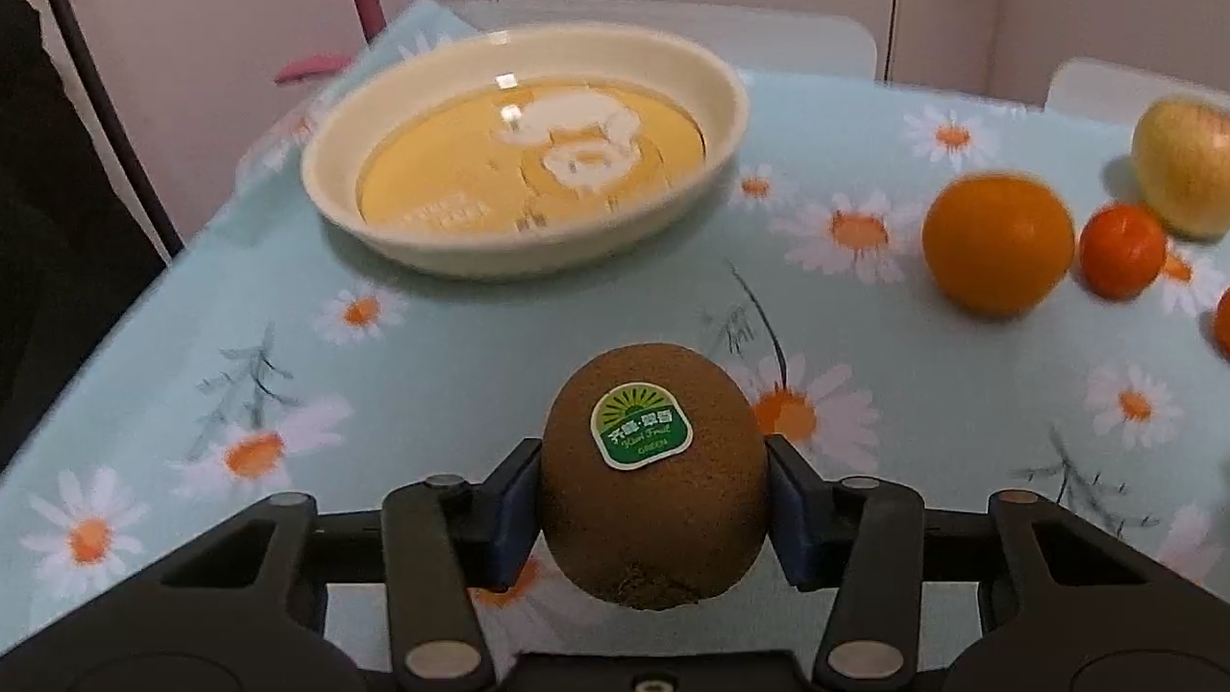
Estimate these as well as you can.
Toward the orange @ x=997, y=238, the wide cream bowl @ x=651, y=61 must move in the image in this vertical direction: down.
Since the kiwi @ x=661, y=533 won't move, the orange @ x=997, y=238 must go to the left in the image to meet it.
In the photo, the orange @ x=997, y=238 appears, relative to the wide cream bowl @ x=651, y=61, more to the right.
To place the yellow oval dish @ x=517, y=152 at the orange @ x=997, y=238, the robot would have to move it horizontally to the right in the image.
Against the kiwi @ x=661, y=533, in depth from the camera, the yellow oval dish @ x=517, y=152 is farther.
